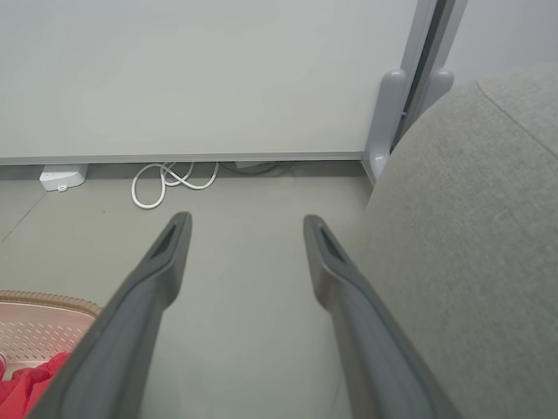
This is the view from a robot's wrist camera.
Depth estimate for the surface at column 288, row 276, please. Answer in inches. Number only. 18.9
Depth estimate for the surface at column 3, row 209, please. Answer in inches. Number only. 22.3
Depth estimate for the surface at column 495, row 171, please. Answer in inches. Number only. 6.6
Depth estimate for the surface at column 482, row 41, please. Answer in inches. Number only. 18.4
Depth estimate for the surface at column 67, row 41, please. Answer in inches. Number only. 16.8
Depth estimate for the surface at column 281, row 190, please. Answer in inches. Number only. 25.0
